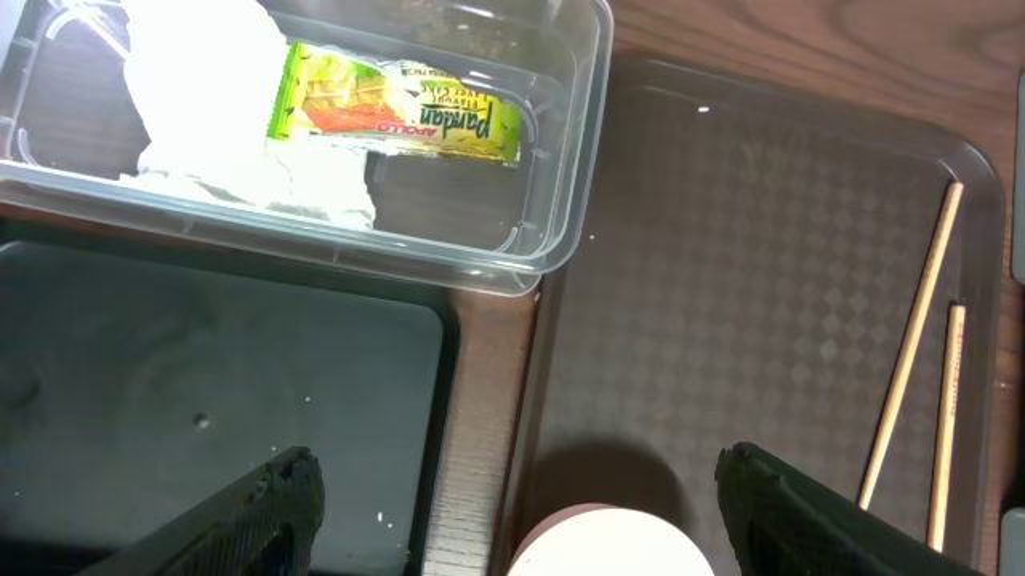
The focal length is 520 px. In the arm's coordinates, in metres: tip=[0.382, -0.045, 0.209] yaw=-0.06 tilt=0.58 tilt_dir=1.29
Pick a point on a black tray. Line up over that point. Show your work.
Black tray: at (210, 399)
Spot straight below the gripper: (462, 386)
Error right in the picture ≈ -0.141 m
Error up in the picture ≈ -0.007 m
Picture right, in the arm's axes = (cos(yaw), sin(yaw)) = (cos(-0.06), sin(-0.06)) = (0.998, -0.060)
Picture up, in the arm's axes = (-sin(yaw), cos(yaw)) = (0.060, 0.998)
Move = error right * picture right + error up * picture up = -0.141 * (0.998, -0.060) + (-0.007) * (0.060, 0.998) = (-0.141, 0.001) m
Target = tip + move = (0.382, -0.045) + (-0.141, 0.001) = (0.241, -0.044) m
Distance to move = sqrt((-0.141)^2 + 0.001^2) = 0.141 m
Already lined up (within 0.02 m)? 0.141 >= 0.02, so no
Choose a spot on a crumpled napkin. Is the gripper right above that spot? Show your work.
Crumpled napkin: at (210, 88)
Spot straight below the gripper: (462, 386)
Error right in the picture ≈ -0.138 m
Error up in the picture ≈ 0.157 m
Picture right, in the arm's axes = (cos(yaw), sin(yaw)) = (cos(-0.06), sin(-0.06)) = (0.998, -0.060)
Picture up, in the arm's axes = (-sin(yaw), cos(yaw)) = (0.060, 0.998)
Move = error right * picture right + error up * picture up = -0.138 * (0.998, -0.060) + 0.157 * (0.060, 0.998) = (-0.128, 0.165) m
Target = tip + move = (0.382, -0.045) + (-0.128, 0.165) = (0.254, 0.120) m
Distance to move = sqrt((-0.128)^2 + 0.165^2) = 0.209 m
Lined up (within 0.02 m)? 0.209 >= 0.02, so no
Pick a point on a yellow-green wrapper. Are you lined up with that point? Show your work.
Yellow-green wrapper: at (401, 104)
Spot straight below the gripper: (462, 386)
Error right in the picture ≈ -0.040 m
Error up in the picture ≈ 0.161 m
Picture right, in the arm's axes = (cos(yaw), sin(yaw)) = (cos(-0.06), sin(-0.06)) = (0.998, -0.060)
Picture up, in the arm's axes = (-sin(yaw), cos(yaw)) = (0.060, 0.998)
Move = error right * picture right + error up * picture up = -0.040 * (0.998, -0.060) + 0.161 * (0.060, 0.998) = (-0.030, 0.163) m
Target = tip + move = (0.382, -0.045) + (-0.030, 0.163) = (0.352, 0.118) m
Distance to move = sqrt((-0.030)^2 + 0.163^2) = 0.166 m
Lined up (within 0.02 m)? 0.166 >= 0.02, so no
